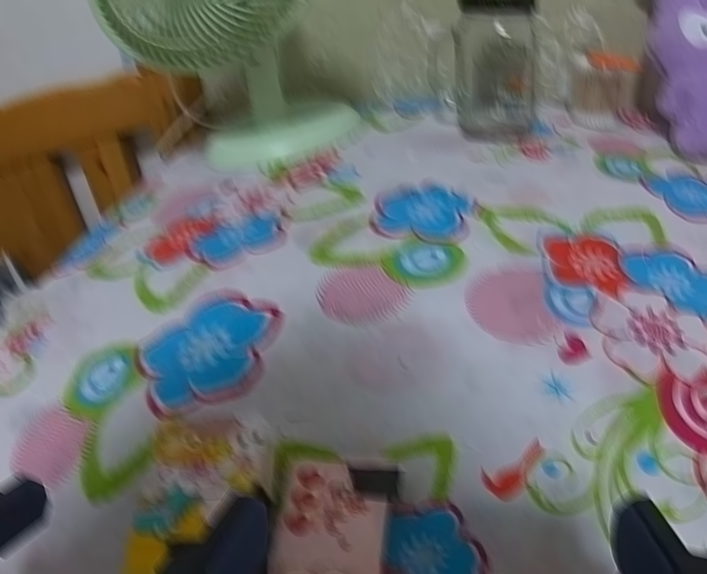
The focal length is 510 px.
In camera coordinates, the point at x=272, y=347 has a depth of twenty-six centimetres.
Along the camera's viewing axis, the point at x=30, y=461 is twenty-three centimetres out.
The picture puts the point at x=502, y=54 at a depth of forty-one centimetres.
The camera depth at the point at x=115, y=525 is nineteen centimetres.
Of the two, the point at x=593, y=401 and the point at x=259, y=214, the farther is the point at x=259, y=214.
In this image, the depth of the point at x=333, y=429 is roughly twenty-one centimetres.
